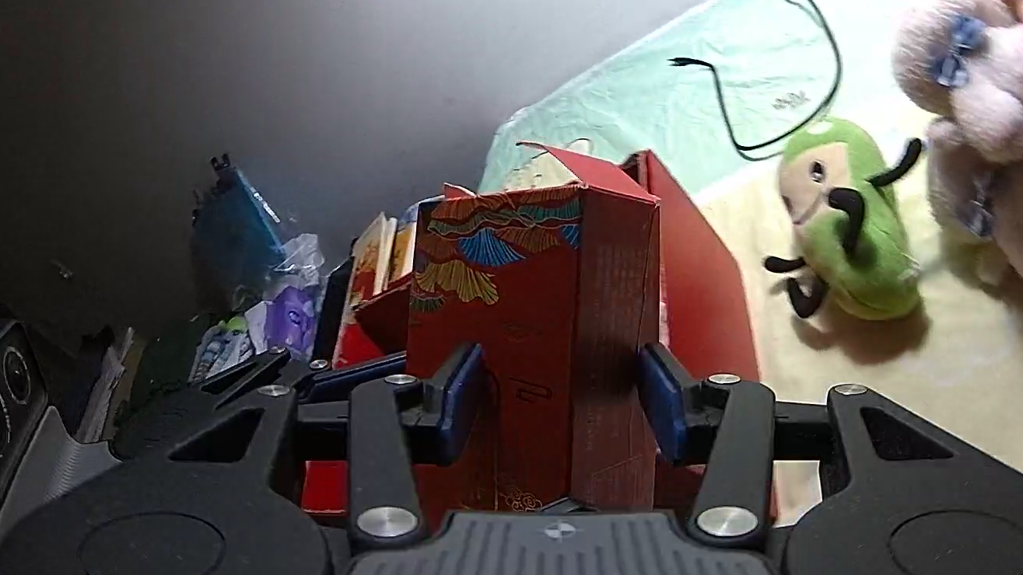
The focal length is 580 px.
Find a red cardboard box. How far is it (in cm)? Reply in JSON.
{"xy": [550, 275], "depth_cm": 12.2}
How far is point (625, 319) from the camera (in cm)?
13.0
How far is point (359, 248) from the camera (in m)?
0.84
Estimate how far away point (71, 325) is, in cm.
154.7
